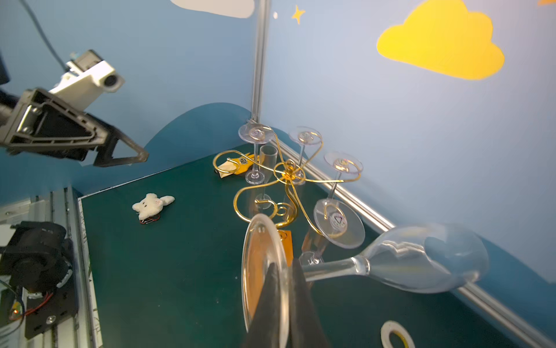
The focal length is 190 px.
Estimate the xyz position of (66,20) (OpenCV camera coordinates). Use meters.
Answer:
(-0.528, -0.318, 0.479)

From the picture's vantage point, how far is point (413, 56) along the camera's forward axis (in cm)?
48.1

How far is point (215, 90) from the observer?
826mm

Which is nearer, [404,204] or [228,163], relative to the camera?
[404,204]

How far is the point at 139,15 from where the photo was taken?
1.844 ft

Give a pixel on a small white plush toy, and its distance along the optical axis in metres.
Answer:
[152,205], 0.590 metres

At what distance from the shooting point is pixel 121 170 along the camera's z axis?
0.712 metres

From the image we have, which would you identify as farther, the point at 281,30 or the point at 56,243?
the point at 281,30

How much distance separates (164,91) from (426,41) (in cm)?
79.3

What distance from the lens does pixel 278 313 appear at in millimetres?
66

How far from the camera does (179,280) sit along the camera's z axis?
47.7cm

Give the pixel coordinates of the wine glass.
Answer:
(422, 261)

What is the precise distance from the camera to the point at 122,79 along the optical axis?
0.298 m

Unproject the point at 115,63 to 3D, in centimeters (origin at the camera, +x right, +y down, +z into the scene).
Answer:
(-48.6, -26.1, 57.4)

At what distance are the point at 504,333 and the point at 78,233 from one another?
3.688 ft

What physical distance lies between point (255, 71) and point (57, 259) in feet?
2.752

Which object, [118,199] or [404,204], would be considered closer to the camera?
[404,204]

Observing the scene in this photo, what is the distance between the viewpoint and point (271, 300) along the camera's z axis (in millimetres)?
68

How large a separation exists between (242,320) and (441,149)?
60.8 centimetres
